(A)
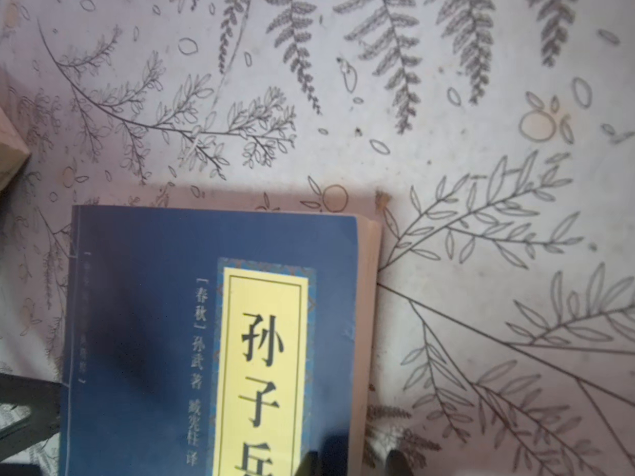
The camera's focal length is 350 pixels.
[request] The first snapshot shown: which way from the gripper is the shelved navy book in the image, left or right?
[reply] left
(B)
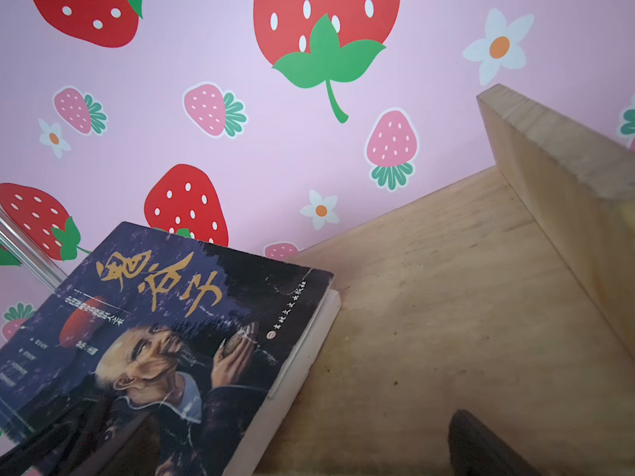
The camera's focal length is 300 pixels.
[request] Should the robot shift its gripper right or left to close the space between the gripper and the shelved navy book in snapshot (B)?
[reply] left
